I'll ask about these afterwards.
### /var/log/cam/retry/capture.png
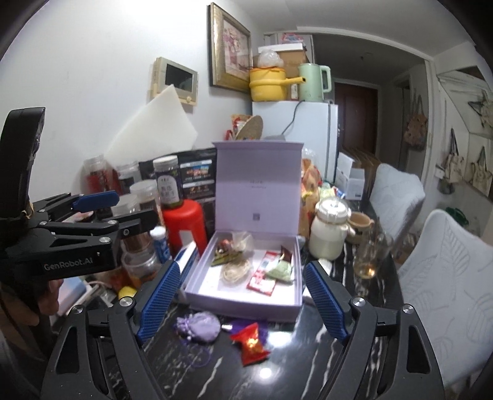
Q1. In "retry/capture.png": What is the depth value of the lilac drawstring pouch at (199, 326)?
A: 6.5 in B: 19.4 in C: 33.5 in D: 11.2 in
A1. D

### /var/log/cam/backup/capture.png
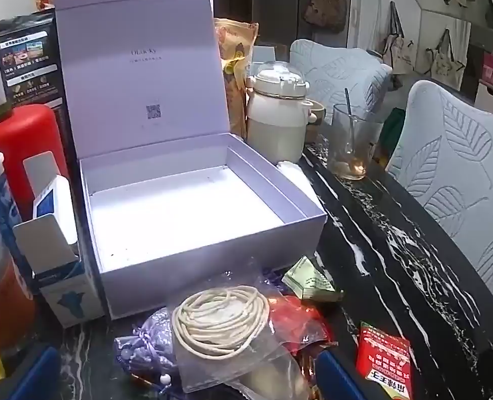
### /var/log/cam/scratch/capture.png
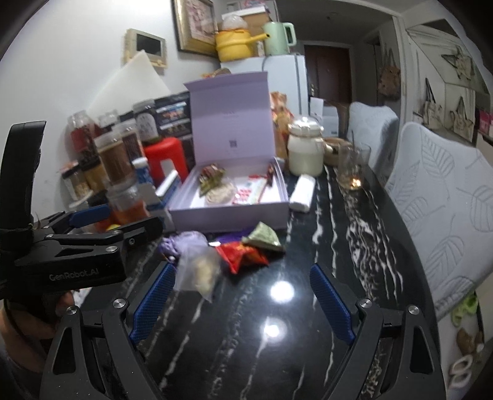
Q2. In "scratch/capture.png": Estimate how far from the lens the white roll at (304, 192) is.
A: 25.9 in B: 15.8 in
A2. B

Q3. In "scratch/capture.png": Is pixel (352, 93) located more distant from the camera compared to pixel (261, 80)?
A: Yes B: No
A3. A

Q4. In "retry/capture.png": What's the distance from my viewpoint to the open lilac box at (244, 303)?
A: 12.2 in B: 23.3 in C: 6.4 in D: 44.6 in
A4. A

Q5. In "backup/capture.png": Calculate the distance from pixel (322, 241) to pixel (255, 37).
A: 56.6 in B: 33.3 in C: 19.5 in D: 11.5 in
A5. D

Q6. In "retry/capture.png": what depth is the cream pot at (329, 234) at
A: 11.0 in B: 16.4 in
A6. B

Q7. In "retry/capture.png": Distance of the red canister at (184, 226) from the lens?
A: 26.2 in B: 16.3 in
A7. B

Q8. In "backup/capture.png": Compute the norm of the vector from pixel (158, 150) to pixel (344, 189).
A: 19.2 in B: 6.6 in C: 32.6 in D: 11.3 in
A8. D

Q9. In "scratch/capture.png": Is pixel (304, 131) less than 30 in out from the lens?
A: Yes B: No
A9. A

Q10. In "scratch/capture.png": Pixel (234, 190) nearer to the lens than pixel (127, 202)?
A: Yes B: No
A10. B

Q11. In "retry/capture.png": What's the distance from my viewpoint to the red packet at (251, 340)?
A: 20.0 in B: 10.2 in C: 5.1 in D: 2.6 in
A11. B

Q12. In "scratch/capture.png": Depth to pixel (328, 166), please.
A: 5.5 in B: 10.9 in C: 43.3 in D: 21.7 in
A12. D

